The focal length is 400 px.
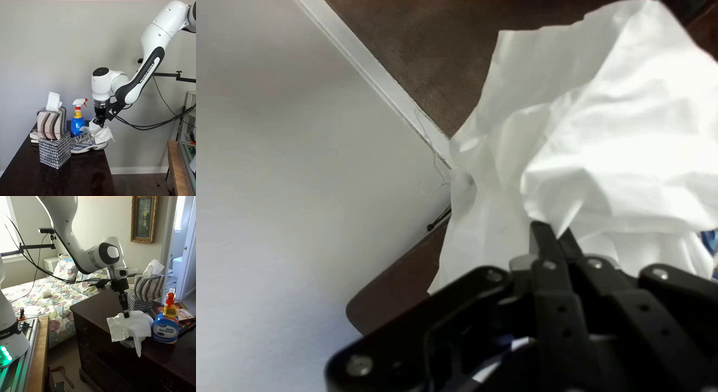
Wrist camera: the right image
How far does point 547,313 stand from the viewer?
9.5cm

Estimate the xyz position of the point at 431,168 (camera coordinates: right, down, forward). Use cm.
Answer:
(-7.5, -8.5, 121.0)

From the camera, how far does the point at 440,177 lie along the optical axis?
1214mm

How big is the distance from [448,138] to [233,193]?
67.0 centimetres

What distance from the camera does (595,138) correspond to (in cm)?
15.6

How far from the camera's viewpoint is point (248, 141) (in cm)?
86.5

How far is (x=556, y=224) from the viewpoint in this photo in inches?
6.19

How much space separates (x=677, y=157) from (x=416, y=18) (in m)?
1.107

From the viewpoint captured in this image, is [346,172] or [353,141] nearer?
[346,172]

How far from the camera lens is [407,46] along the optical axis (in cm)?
118.9

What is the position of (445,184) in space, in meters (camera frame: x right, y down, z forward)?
(-0.034, -0.035, 1.212)

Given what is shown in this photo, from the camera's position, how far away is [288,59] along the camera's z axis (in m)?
1.064

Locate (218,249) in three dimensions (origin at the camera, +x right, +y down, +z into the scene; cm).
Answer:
(-41.2, 9.2, 71.8)

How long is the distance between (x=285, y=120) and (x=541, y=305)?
97.5 centimetres

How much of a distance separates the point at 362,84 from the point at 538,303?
1201 mm

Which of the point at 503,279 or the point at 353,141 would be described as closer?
the point at 503,279

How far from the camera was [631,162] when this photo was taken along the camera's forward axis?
15.3 cm

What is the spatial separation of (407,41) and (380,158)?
365mm

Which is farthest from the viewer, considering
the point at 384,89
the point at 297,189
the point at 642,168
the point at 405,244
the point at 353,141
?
the point at 384,89

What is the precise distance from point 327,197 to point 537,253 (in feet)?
2.759

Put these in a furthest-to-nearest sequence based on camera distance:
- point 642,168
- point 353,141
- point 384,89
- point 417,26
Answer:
point 384,89 > point 417,26 > point 353,141 > point 642,168

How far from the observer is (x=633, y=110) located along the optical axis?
0.156 m

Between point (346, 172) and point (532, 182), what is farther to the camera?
point (346, 172)
